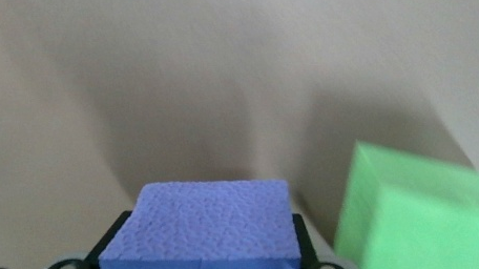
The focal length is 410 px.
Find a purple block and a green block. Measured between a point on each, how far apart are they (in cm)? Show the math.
Purple block: pixel (202, 263), depth ~ 11.6 cm
Green block: pixel (430, 219), depth ~ 14.7 cm
Difference across the image ~ 8.0 cm
Depth difference = 14.7 - 11.6 = 3.1 cm
Total distance = sqrt(difference across the image**2 + depth difference**2) = sqrt(8.0**2 + 3.1**2) = 8.6 cm
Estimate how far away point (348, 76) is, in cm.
20.1
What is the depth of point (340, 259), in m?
0.193
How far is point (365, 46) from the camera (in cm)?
19.8
